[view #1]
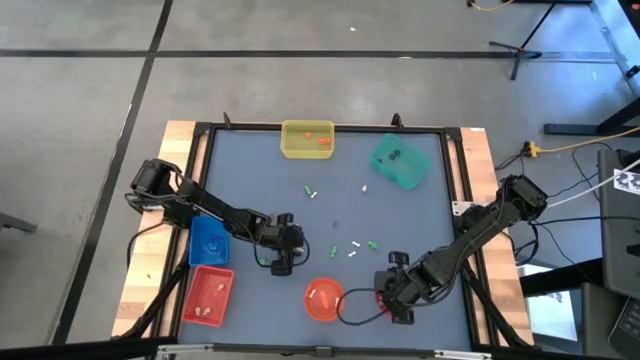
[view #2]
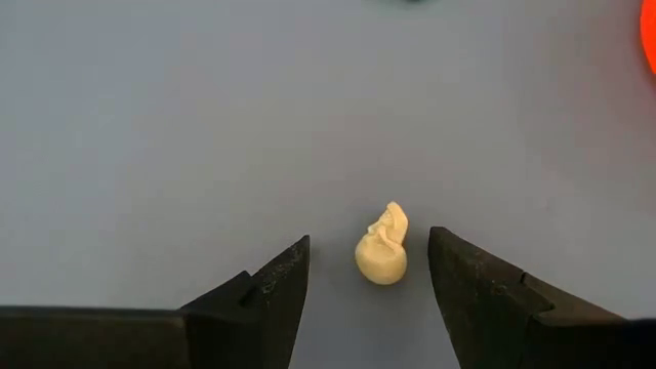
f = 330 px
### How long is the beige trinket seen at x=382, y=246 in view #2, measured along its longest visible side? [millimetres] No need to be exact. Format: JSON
{"answer_mm": 21}

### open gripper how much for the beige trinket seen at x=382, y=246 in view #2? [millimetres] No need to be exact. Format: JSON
{"answer_mm": 14}

